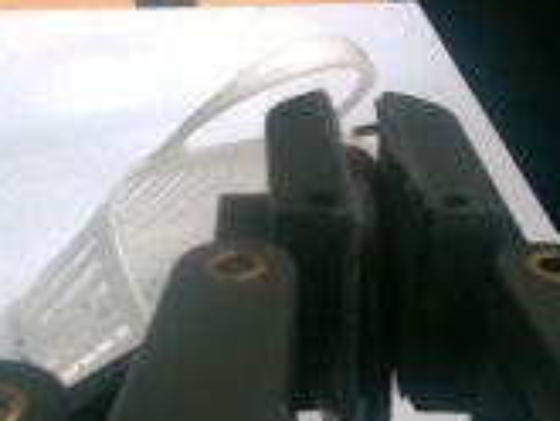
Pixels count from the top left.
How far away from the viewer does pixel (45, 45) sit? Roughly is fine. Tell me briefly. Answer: Depth: 35 cm.
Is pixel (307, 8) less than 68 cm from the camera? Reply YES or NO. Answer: YES.
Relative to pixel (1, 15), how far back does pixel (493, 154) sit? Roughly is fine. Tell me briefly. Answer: It's 23 cm farther away.
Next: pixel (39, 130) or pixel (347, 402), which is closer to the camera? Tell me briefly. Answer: The nearer one is pixel (347, 402).
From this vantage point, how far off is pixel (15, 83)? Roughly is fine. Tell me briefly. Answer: Somewhere near 33 cm.
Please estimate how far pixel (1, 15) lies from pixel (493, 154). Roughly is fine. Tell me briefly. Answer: Around 38 cm, point to point.
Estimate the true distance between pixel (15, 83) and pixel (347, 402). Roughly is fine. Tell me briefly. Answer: It comes to 27 cm.
